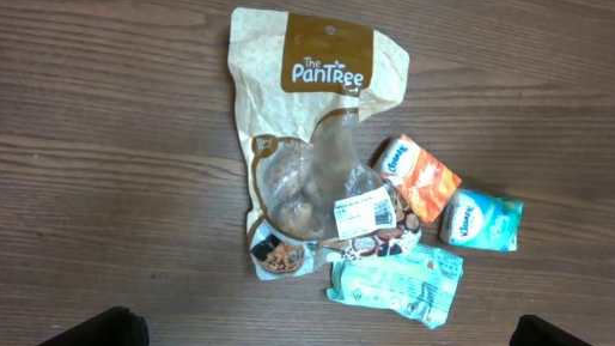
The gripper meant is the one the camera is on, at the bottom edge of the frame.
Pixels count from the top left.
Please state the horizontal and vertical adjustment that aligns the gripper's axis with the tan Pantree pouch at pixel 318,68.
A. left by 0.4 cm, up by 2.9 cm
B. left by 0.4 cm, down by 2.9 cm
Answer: A
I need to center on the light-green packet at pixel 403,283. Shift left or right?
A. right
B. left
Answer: A
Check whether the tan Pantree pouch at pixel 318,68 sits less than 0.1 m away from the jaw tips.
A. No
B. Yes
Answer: A
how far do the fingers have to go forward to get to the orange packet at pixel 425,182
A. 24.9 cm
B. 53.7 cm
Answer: A
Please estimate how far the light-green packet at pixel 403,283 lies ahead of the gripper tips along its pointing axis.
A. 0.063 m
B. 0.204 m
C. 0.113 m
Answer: B
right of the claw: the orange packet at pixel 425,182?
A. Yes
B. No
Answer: A
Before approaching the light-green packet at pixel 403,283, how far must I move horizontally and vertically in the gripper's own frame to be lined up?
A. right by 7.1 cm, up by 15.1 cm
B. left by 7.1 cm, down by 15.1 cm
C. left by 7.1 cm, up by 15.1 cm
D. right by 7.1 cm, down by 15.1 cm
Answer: D
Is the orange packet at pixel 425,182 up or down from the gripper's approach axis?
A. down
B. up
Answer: A
